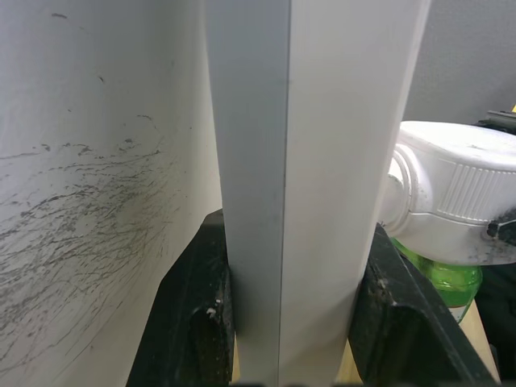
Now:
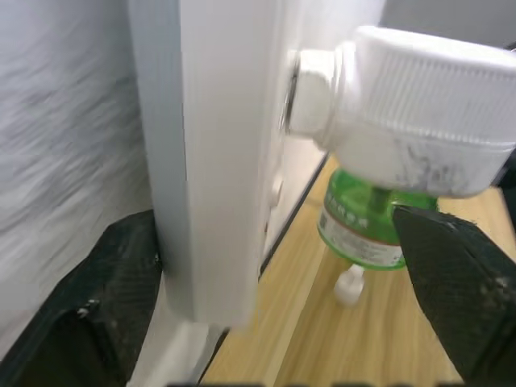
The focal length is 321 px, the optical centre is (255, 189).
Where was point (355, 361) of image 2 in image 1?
out of view
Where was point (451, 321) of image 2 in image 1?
on the gripper
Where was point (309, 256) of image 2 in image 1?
hidden
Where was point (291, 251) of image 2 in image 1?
hidden
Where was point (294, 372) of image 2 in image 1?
out of view
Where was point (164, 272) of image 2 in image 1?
on the gripper
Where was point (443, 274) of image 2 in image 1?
on the gripper
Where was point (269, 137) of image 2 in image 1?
moved
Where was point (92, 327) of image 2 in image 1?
on the gripper
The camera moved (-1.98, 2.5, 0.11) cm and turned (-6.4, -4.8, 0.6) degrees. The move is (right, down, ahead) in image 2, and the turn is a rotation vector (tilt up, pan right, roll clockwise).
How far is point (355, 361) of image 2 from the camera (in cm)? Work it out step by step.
In image 1: out of view, so can't triangulate
Depth ≈ 27.2 cm
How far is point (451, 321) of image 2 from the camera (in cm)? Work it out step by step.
In image 1: it moves with the camera, so can't triangulate
Depth ≈ 7.1 cm
